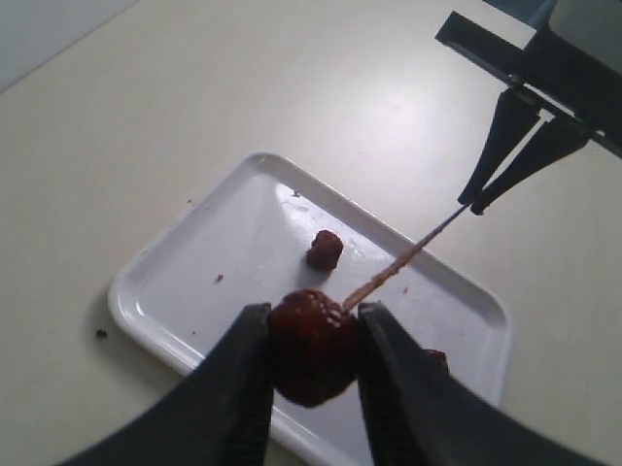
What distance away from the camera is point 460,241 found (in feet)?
1.448

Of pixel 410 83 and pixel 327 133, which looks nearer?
pixel 327 133

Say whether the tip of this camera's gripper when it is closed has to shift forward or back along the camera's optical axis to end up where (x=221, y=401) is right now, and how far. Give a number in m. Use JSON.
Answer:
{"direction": "back", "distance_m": 0.045}

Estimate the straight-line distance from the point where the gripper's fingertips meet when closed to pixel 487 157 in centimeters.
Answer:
18.7

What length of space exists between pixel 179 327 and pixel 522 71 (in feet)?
0.815

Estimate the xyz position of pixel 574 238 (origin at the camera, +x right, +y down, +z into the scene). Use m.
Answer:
(0.275, 0.028, 0.500)

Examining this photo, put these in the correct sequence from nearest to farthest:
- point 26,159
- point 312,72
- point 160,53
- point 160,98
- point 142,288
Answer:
point 142,288, point 26,159, point 160,98, point 160,53, point 312,72

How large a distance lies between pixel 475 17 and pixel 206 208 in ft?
1.942

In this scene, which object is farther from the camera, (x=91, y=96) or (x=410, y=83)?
(x=410, y=83)

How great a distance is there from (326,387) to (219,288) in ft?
0.761

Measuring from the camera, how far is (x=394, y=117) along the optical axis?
1.713ft

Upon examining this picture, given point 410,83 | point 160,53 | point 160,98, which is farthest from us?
point 410,83

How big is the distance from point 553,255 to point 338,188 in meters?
0.226

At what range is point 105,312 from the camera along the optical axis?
0.298 meters

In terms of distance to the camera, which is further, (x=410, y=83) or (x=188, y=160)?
(x=410, y=83)

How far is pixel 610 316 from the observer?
1.469 ft

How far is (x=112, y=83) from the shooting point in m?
0.416

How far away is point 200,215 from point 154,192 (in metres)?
0.040

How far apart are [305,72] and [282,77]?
0.108 feet

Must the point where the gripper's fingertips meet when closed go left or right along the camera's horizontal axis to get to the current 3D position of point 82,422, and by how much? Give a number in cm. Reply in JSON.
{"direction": "left", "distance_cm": 12.3}

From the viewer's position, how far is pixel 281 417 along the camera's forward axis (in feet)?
0.948

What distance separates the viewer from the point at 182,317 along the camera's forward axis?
1.013 feet

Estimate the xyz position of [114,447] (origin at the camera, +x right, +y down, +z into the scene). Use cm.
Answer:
(-2.5, 3.1, 6.3)

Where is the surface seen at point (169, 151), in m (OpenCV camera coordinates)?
(-0.114, -0.049, 0.390)

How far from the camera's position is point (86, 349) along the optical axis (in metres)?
0.281

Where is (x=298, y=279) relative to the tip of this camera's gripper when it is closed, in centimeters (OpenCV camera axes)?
(-0.9, 1.8, 23.5)

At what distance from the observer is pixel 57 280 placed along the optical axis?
30.0cm
